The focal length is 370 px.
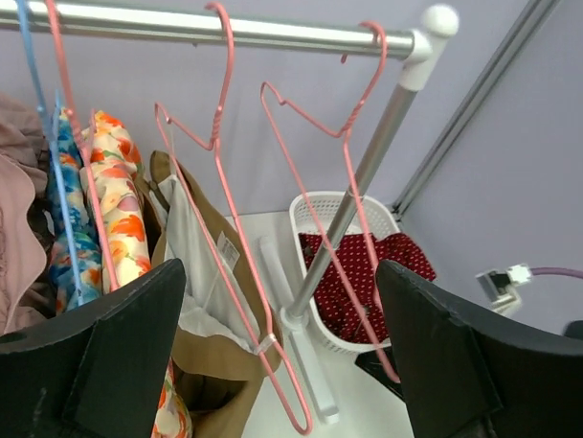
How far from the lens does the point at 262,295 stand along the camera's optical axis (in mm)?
372

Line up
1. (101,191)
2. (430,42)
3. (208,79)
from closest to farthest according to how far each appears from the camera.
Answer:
(430,42)
(101,191)
(208,79)

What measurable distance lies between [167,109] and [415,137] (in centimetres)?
53.2

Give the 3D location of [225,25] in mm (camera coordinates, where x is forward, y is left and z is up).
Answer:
(226, 40, 118)

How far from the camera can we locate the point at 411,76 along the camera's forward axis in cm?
31.4

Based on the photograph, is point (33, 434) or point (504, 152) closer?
point (33, 434)

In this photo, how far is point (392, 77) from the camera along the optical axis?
0.674 meters

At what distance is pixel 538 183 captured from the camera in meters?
0.681

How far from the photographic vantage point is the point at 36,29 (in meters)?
0.194

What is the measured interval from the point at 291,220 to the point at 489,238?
1.379ft

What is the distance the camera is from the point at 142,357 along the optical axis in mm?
104

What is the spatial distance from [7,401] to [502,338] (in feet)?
0.283

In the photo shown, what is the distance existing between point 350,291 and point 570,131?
0.458 metres

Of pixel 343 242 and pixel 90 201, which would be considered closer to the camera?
pixel 90 201

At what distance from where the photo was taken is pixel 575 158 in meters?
0.622

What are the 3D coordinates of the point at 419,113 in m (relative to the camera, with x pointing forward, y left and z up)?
(0.772, -0.265, 0.217)

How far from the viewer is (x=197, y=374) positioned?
35.4 centimetres
